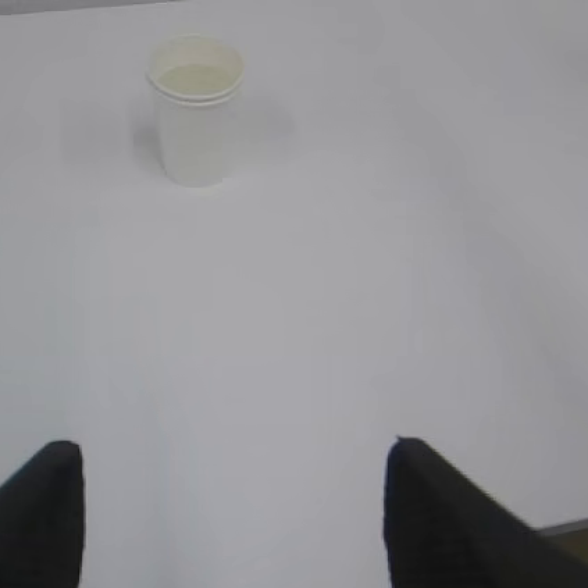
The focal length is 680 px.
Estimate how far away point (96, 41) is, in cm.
63.7
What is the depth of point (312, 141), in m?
0.554
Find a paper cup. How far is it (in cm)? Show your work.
Pixel: (196, 72)
Opposite edges: (195, 35), (195, 185)
Size in pixels = 185 - 35 = 150 px
Actual size ≈ 10.6 cm
Distance = focal length * actual size / size in pixels = 680 * 10.6 / 150 = 48.1 cm
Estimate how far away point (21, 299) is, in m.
0.449
